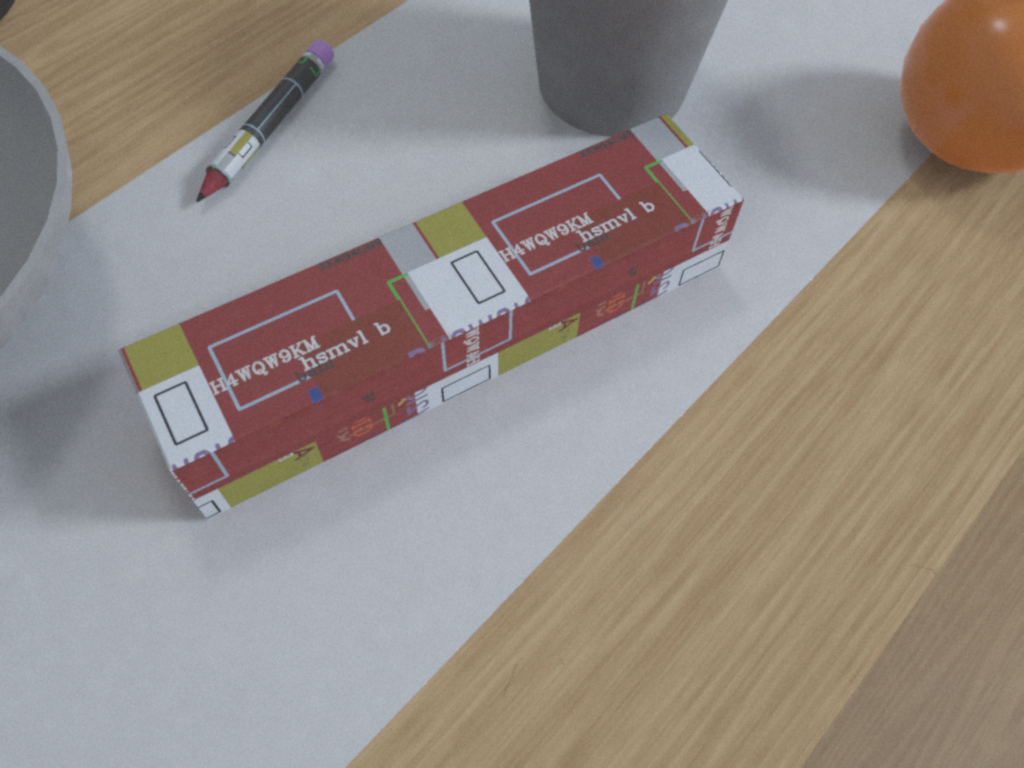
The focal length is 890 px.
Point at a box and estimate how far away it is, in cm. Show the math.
Pixel: (427, 312)
Endpoints: (155, 437), (733, 188)
Size in the image = √((733 - 155)² + (437 - 188)²) = 629 px
Real size ≈ 20.1 cm
Distance = focal length · real size / size in the image = 890 · 20.1 / 629 = 28.4 cm
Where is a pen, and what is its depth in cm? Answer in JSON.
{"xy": [266, 119], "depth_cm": 35.6}
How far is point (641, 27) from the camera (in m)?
0.310
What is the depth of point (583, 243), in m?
0.291
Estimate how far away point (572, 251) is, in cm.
28.9
